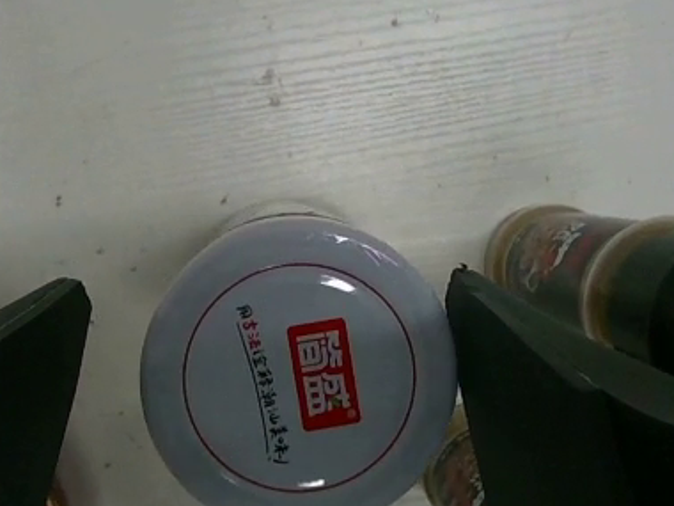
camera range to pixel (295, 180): 8.9 inches
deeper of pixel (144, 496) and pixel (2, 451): pixel (144, 496)
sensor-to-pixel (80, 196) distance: 8.6 inches
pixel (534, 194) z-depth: 9.3 inches
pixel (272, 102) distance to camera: 8.7 inches
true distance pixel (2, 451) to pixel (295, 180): 5.4 inches
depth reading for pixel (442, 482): 8.5 inches
